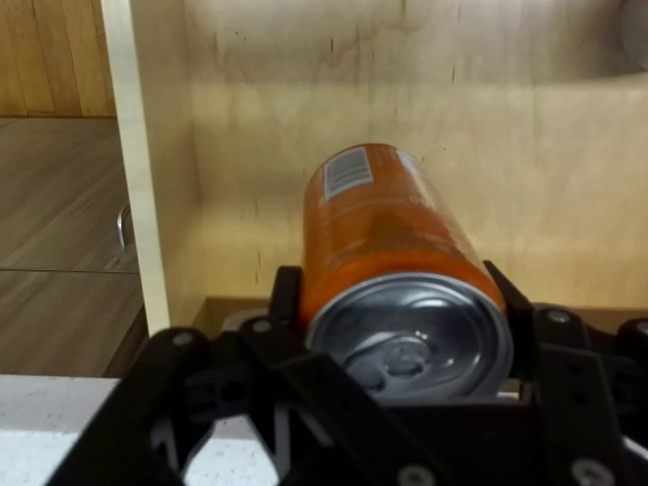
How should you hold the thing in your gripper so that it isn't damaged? Grip gently to avoid denting it
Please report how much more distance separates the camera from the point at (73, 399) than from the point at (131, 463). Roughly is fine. 16 centimetres
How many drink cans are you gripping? One
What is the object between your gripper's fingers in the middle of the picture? An orange drink can
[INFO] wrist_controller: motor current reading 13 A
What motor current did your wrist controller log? The wrist controller logged a motor current of 13 A.
